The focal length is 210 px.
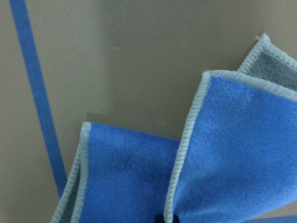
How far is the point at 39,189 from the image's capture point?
171mm

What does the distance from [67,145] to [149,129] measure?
0.207 feet

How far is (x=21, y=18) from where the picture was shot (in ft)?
0.453

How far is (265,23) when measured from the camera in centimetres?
14.0

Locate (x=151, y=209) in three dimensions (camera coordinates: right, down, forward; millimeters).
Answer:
(2, 72, 157)

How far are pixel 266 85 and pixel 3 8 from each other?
18.0 centimetres

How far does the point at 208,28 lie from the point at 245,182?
107mm

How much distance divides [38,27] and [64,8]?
22 millimetres

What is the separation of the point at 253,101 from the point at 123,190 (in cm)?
11.3

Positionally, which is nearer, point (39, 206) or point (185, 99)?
point (185, 99)

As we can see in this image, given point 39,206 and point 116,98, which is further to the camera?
point 39,206

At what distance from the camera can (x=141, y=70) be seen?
0.148 metres

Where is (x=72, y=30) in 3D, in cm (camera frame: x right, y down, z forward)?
(-5.0, -5.3, 14.1)

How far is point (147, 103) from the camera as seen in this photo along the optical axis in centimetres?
15.4

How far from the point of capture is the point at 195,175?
149mm

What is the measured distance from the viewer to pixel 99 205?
0.158 m

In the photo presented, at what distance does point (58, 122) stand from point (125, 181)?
0.066m

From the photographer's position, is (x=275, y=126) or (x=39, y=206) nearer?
(x=275, y=126)

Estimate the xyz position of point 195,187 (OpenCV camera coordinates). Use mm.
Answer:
(32, 54, 150)

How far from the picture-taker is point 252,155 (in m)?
0.147

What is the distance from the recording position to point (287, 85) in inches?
5.95
